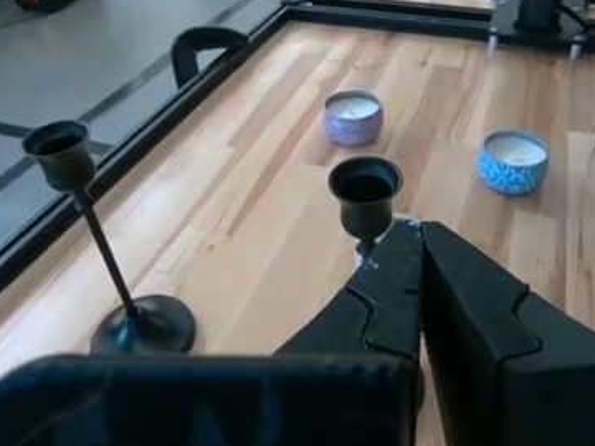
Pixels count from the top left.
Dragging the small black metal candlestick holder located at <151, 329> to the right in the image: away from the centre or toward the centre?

toward the centre

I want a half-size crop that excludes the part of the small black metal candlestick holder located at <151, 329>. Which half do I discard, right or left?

left

